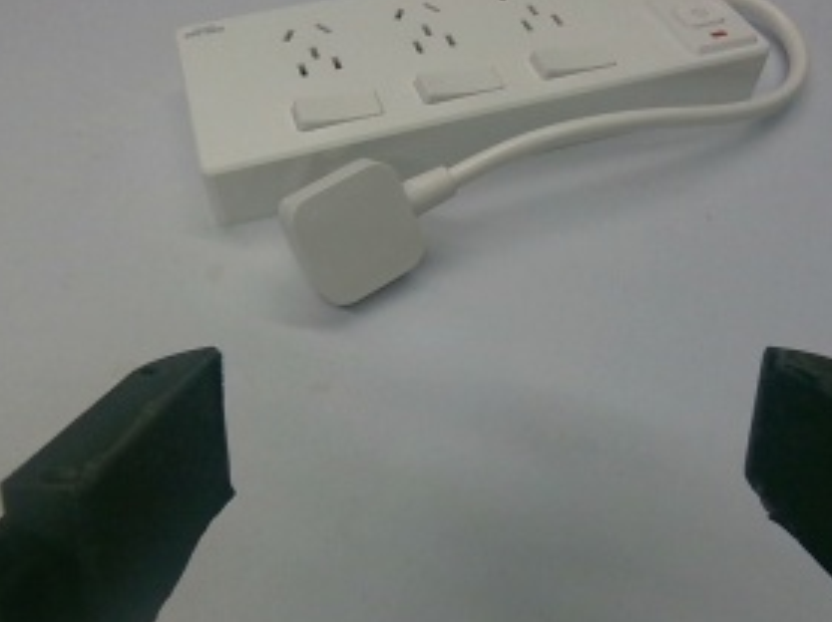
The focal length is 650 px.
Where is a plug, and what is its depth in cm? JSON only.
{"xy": [351, 216], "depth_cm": 18.8}
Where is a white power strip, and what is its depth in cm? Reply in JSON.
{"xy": [435, 79], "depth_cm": 22.7}
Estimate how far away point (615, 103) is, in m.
0.237
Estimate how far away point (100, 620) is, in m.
0.067
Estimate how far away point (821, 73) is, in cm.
27.3
